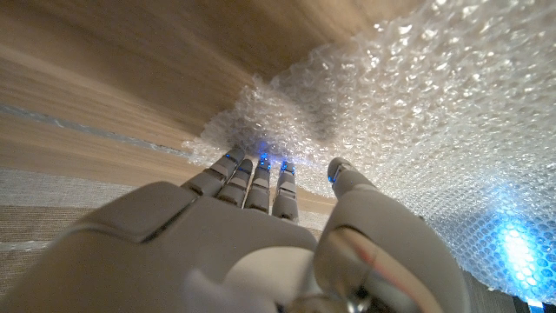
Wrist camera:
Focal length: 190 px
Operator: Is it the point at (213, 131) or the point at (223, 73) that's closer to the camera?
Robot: The point at (223, 73)
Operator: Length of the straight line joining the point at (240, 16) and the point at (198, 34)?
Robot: 1.7 cm
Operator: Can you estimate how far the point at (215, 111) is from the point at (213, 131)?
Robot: 2.1 cm
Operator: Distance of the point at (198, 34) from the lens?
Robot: 6.9 cm
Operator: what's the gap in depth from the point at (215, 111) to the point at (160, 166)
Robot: 7.8 cm
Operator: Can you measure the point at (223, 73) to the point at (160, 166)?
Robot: 14.2 cm
